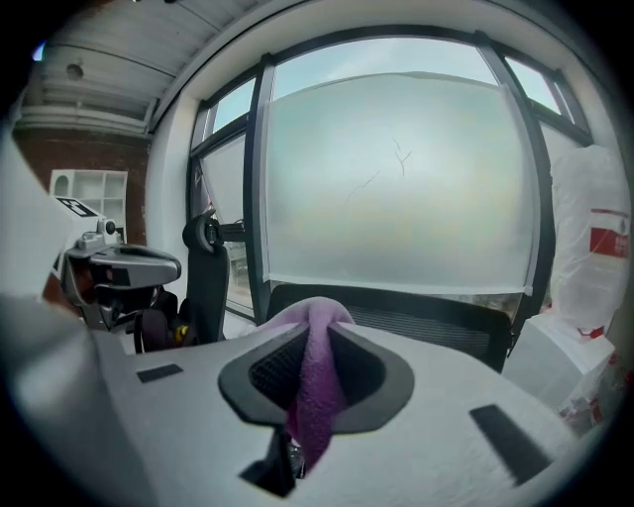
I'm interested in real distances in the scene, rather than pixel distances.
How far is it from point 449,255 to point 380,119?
776 millimetres

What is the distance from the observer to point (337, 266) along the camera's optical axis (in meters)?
0.82

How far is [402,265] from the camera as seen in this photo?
68.4 cm

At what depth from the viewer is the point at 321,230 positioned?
32.38 inches

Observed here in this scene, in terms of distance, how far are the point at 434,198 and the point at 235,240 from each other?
4.045 feet

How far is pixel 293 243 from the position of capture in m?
0.90

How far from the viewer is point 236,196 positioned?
1.13 metres

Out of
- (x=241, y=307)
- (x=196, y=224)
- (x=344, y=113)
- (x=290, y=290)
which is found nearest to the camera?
(x=290, y=290)

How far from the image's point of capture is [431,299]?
21.8 cm

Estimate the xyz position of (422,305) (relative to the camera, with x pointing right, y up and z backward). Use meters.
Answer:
(0.184, -0.098, -0.225)

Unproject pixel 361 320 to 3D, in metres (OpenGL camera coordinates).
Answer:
(0.084, -0.138, -0.272)

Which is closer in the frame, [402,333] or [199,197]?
[402,333]

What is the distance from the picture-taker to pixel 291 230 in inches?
35.28

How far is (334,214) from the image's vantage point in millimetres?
780

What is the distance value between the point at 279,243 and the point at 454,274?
39.44 inches

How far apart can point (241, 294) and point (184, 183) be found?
4.118 ft

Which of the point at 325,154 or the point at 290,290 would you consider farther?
the point at 325,154

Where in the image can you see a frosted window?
[396, 179]
